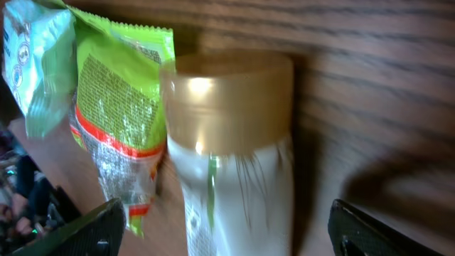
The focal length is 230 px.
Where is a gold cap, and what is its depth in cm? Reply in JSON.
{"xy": [226, 87], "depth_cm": 7.6}
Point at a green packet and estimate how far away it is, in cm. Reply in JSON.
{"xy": [124, 50], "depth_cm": 13.0}
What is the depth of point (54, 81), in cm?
14.8
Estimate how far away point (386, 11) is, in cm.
7.1
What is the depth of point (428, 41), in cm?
6.7
